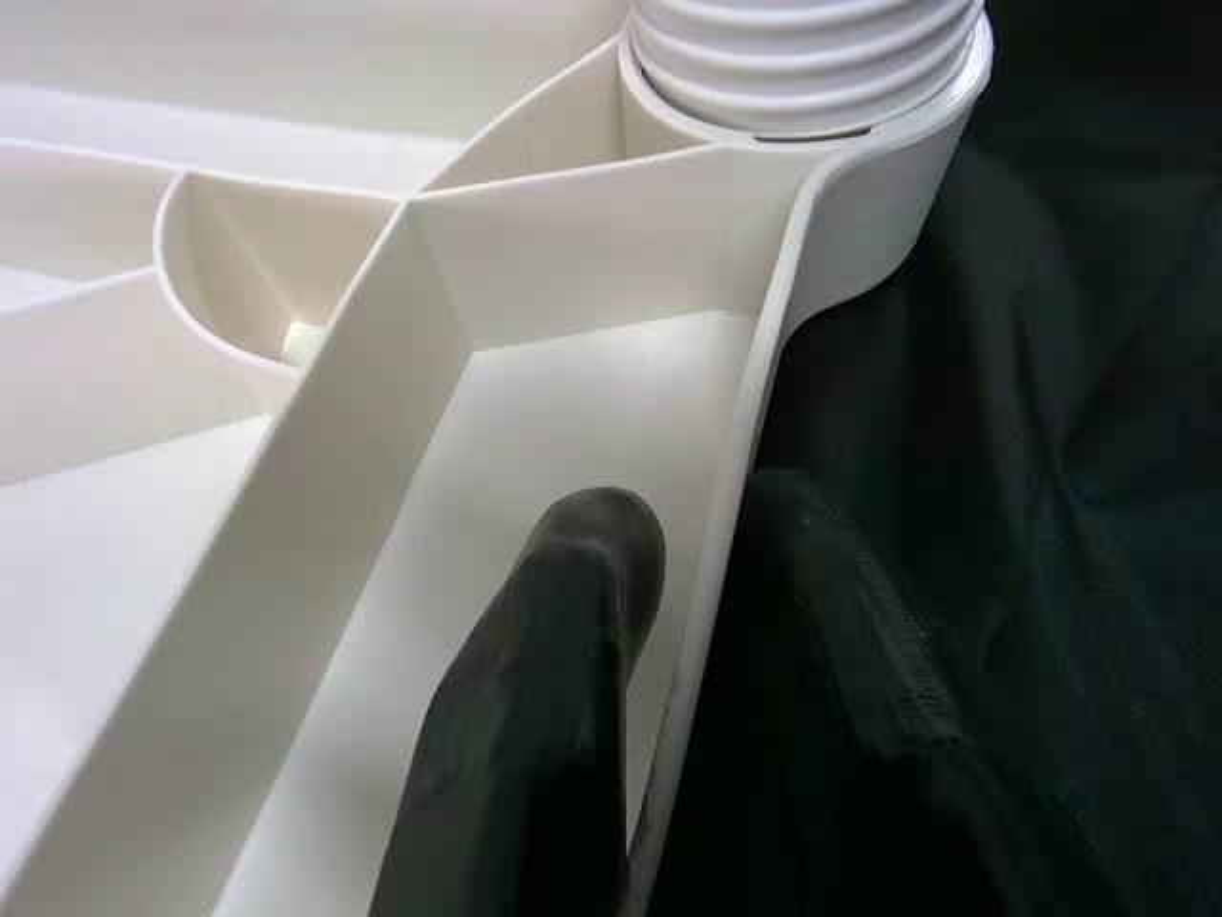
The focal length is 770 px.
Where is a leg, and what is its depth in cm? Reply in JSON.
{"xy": [812, 58], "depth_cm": 10.1}
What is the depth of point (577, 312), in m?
0.151
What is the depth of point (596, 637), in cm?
6.5
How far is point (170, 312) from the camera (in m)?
0.132
